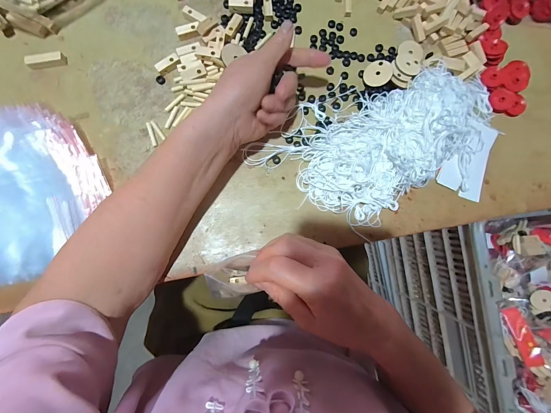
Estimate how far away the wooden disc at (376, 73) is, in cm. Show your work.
Edge pixels: (363, 73), (393, 73)
Real span: about 3.8 cm
Apparent span = 393 - 363 = 30 px
Focal length: about 260 px
Depth = focal length * real span / apparent span = 260 * 3.8 / 30 = 32.9 cm
